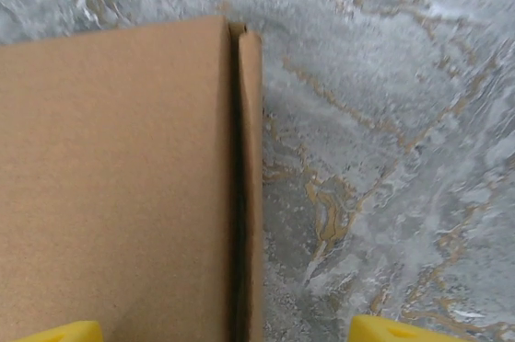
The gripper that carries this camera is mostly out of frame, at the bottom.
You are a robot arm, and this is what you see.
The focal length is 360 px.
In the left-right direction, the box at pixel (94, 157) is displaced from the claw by 0.043 meters to the left.
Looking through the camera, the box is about 0.120 meters away.
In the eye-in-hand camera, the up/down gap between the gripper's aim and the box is 0.033 meters up.
